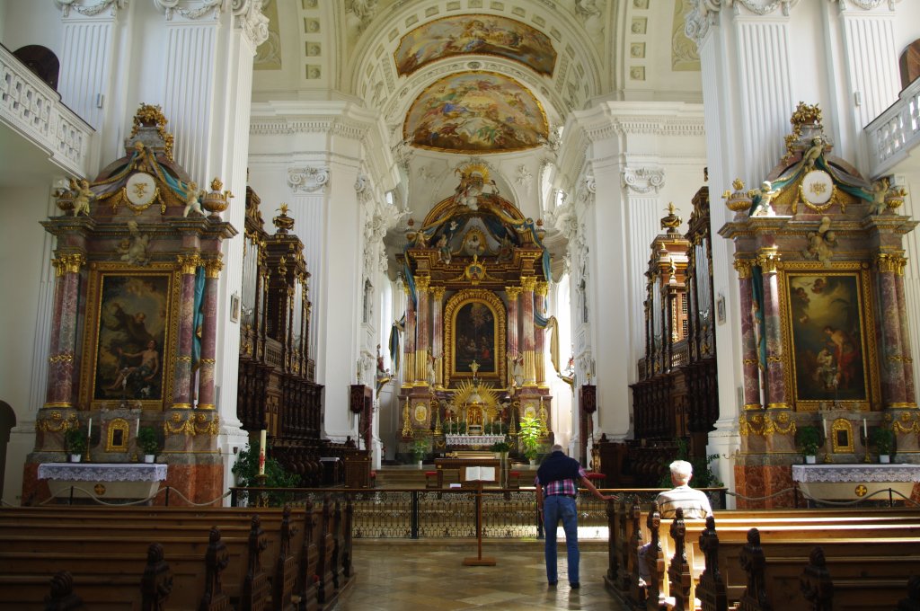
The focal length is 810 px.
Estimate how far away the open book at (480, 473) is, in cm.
942.2
